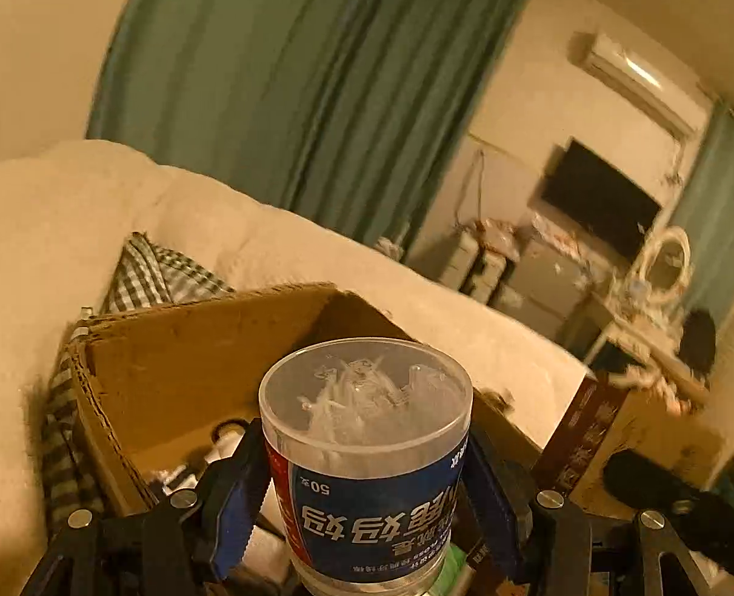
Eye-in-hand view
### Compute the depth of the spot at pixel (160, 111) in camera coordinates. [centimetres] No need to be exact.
about 96 cm

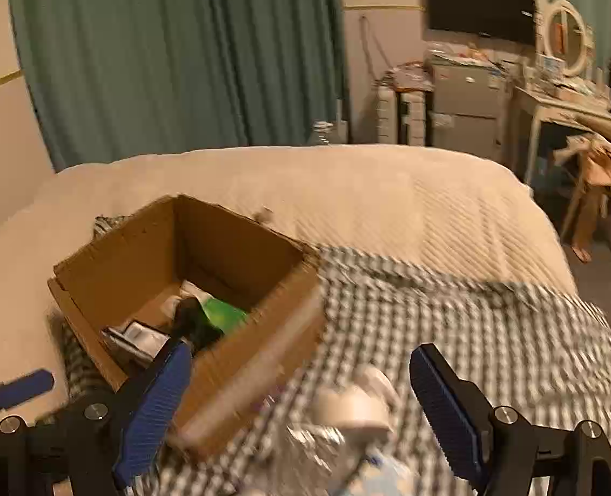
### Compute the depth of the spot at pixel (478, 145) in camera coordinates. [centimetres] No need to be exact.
about 171 cm

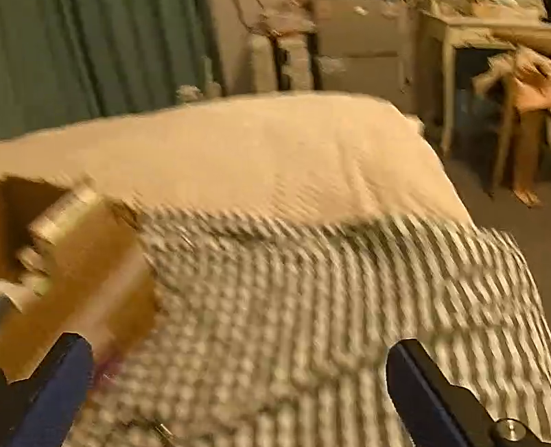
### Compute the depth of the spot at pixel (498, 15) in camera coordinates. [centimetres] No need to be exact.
about 171 cm

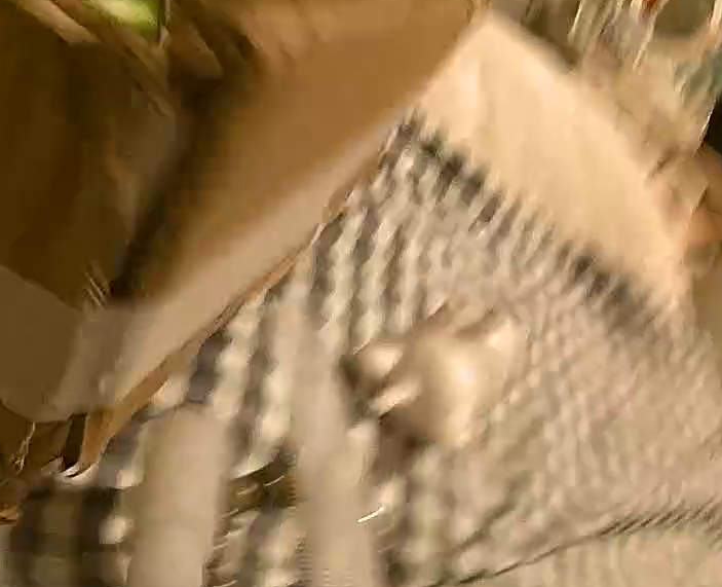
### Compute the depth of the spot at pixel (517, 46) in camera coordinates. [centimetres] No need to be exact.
about 59 cm

